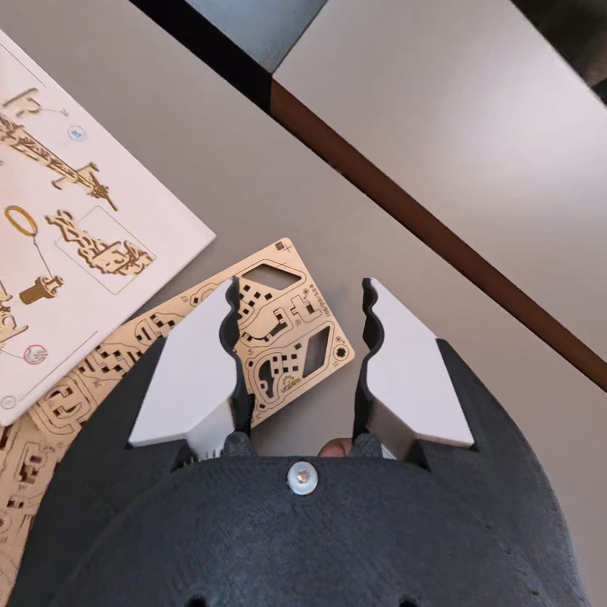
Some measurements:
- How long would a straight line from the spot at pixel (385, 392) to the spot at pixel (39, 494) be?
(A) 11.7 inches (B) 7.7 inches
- (B) 7.7 inches
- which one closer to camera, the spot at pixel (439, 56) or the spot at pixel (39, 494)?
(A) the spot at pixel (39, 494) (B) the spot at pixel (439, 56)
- (A) the spot at pixel (39, 494)
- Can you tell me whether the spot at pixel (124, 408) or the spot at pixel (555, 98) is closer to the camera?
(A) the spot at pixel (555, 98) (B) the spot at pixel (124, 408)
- (B) the spot at pixel (124, 408)
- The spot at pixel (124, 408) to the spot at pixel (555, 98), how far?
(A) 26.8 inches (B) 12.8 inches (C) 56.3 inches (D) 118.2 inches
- (B) 12.8 inches
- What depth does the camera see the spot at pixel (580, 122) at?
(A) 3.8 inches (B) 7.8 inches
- (B) 7.8 inches
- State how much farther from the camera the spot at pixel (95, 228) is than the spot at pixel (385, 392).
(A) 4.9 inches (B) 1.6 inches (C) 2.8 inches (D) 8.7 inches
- (C) 2.8 inches
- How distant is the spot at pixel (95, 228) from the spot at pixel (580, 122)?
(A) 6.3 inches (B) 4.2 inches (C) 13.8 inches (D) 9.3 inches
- (C) 13.8 inches
